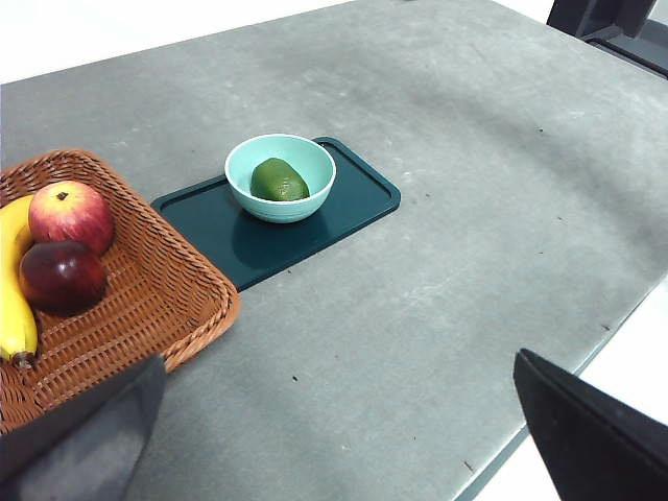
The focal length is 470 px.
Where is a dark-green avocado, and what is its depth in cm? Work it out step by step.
Pixel: (278, 181)
Edges: (252, 179), (303, 179)
Apparent span = 303 - 252 = 51 px
True span ≈ 5.9 cm
Distance from the camera = focal length * true span / apparent span = 470 * 5.9 / 51 = 54.4 cm
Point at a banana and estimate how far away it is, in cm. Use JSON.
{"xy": [13, 302], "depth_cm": 39.2}
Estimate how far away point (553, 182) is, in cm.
64.5
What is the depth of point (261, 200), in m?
0.497
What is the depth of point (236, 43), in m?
0.837
